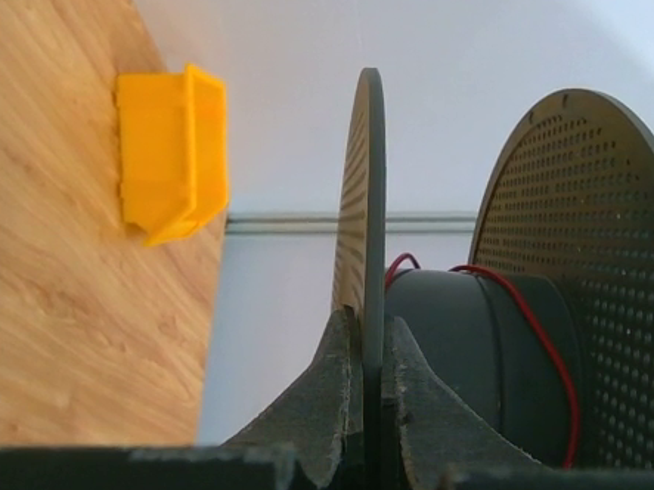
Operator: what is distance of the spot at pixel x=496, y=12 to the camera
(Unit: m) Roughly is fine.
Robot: 0.68 meters
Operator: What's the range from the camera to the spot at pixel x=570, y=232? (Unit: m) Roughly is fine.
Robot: 0.18 meters
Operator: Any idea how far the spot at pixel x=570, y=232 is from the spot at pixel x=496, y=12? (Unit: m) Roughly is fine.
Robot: 0.57 meters
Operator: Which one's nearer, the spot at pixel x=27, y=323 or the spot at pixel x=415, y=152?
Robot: the spot at pixel x=27, y=323
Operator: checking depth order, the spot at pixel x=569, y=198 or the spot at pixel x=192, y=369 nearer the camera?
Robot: the spot at pixel x=569, y=198
